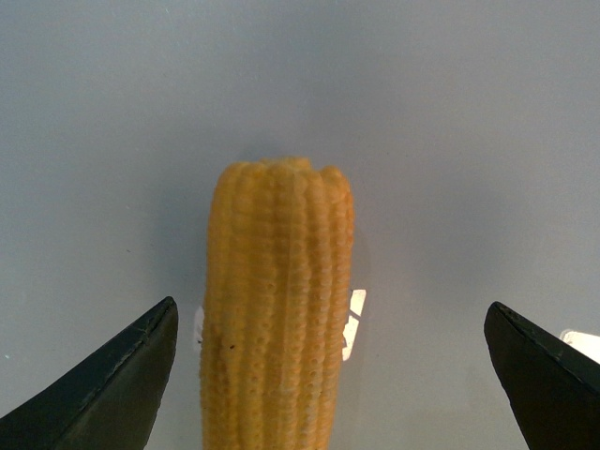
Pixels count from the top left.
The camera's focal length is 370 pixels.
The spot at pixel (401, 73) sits 0.16 m from the camera.
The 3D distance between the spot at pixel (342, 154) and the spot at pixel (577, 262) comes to 0.11 m.
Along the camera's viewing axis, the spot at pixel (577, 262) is 0.16 m out.
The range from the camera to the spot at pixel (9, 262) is 0.16 m.
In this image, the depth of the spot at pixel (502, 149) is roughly 0.16 m.
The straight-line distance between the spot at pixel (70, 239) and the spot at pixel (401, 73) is 0.16 m.
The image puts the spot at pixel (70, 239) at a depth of 0.16 m.
